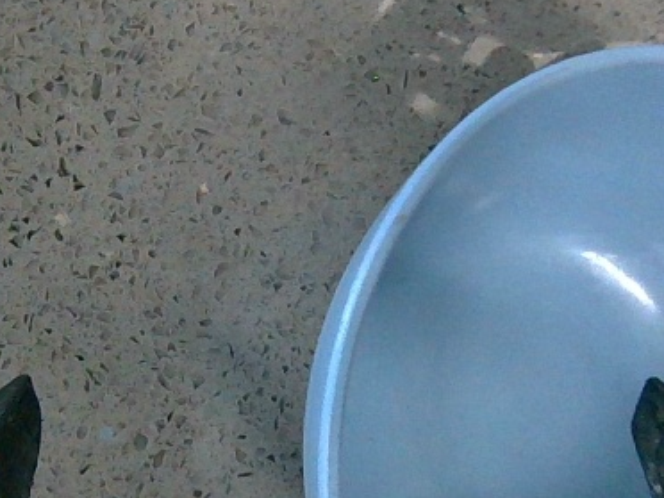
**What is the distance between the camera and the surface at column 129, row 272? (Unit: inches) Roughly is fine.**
6in

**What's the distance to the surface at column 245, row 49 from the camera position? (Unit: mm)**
160mm

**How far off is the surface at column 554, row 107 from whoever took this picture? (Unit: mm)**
120mm

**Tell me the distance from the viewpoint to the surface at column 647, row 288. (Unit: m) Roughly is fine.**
0.17m

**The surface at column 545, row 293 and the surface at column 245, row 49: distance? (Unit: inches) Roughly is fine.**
3in

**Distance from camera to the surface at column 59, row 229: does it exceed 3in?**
yes

